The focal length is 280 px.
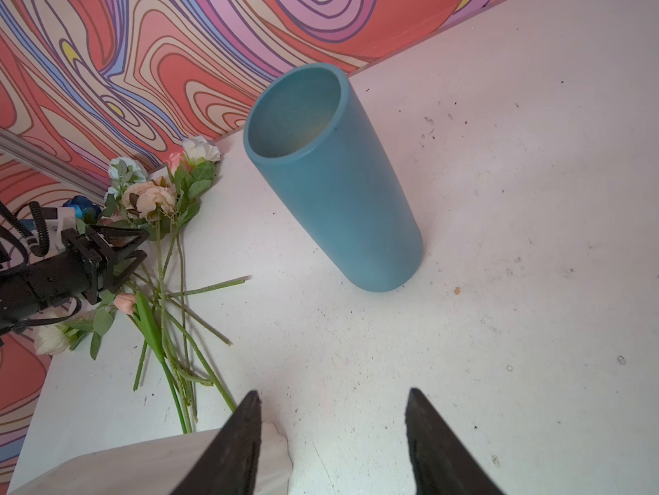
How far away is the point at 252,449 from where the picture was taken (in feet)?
0.236

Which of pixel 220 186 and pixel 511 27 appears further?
pixel 220 186

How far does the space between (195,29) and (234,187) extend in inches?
9.68

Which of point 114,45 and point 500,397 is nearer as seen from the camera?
point 500,397

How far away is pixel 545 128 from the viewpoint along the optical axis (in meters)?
0.313

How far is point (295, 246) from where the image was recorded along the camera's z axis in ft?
1.344

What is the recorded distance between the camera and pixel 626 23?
316 mm

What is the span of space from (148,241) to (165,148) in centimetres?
23.0

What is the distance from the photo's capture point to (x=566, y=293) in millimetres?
253

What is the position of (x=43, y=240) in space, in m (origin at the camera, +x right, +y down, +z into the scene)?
(-0.393, -0.009, 0.381)

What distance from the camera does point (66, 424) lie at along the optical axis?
48.7 cm

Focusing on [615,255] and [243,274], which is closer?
[615,255]

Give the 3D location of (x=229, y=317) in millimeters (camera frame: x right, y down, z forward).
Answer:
(-150, 97, 417)

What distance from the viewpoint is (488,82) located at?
1.203 ft

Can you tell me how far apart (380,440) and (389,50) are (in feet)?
1.808

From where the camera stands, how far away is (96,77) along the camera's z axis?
0.529 meters

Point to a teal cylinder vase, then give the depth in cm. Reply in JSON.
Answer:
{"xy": [334, 184], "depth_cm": 16.8}

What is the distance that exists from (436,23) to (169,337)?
0.654 meters
